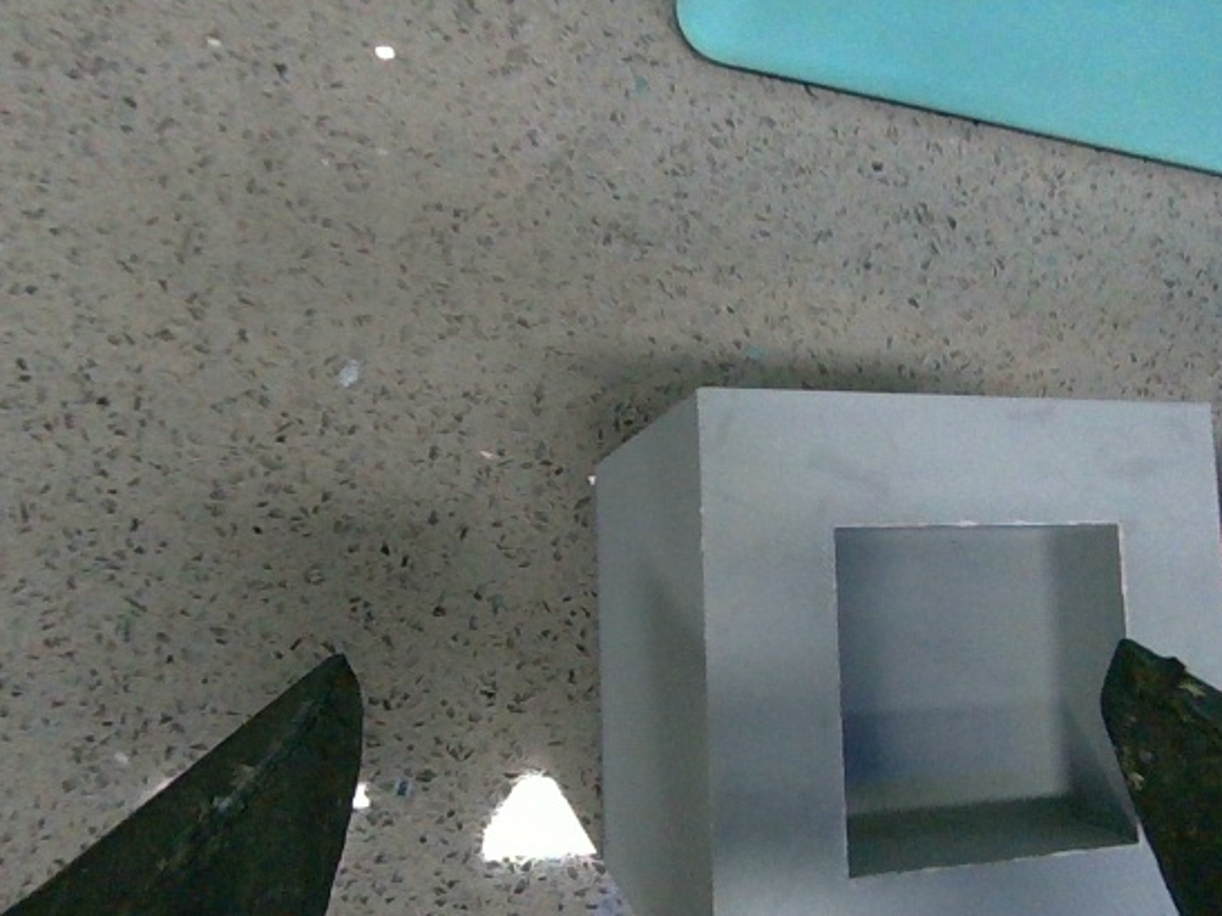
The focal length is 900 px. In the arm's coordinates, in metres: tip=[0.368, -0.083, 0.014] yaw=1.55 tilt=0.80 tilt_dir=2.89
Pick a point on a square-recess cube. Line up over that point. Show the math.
Square-recess cube: pixel (870, 595)
Going straight down, the gripper lands at: (669, 691)
Gap right in the image ~ 0.035 m
Gap up in the image ~ 0.016 m
Image right, in the arm's axes = (cos(yaw), sin(yaw)) = (cos(1.55), sin(1.55)) = (0.021, 1.000)
Image up, in the arm's axes = (-sin(yaw), cos(yaw)) = (-1.000, 0.021)
Move = gap right * image right + gap up * image up = 0.035 * (0.021, 1.000) + 0.016 * (-1.000, 0.021) = (-0.015, 0.035) m
Goal = tip + move = (0.368, -0.083) + (-0.015, 0.035) = (0.353, -0.048) m
Length of the move = sqrt((-0.015)**2 + 0.035**2) = 0.038 m
Lined up before moving (within 0.02 m)? 0.038 >= 0.02, so no
